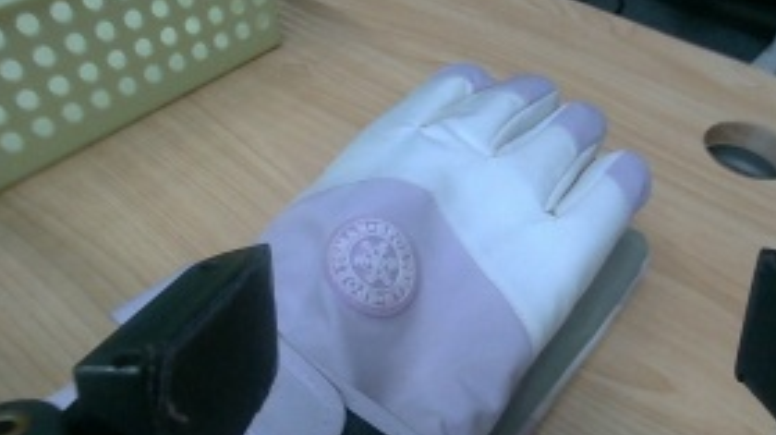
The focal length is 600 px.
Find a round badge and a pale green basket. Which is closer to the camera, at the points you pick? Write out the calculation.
Round badge: pixel (369, 253), depth ≈ 17.2 cm
Pale green basket: pixel (45, 26), depth ≈ 26.1 cm
Depths: 17.2 < 26.1
Closer: round badge
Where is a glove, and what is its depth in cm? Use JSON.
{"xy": [442, 242], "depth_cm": 18.6}
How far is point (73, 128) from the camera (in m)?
0.297
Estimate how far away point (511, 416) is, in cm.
21.0
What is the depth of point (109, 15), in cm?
28.1
